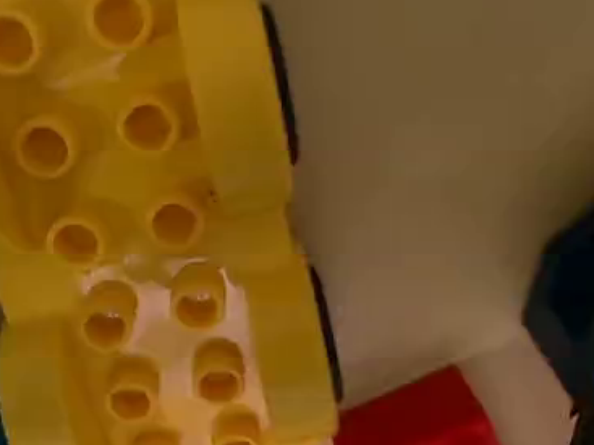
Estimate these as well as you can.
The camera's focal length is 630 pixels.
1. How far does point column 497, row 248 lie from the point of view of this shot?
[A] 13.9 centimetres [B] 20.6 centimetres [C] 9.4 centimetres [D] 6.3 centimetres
[A] 13.9 centimetres
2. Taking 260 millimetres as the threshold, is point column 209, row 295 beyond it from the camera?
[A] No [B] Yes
[A] No
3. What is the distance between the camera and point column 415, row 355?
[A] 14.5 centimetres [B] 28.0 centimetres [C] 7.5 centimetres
[A] 14.5 centimetres
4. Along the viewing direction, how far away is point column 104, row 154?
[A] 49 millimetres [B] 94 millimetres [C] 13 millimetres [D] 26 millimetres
[B] 94 millimetres
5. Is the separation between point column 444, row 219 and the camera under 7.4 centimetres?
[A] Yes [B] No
[B] No
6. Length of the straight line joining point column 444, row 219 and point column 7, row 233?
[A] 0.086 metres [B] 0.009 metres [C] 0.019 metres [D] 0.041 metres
[A] 0.086 metres
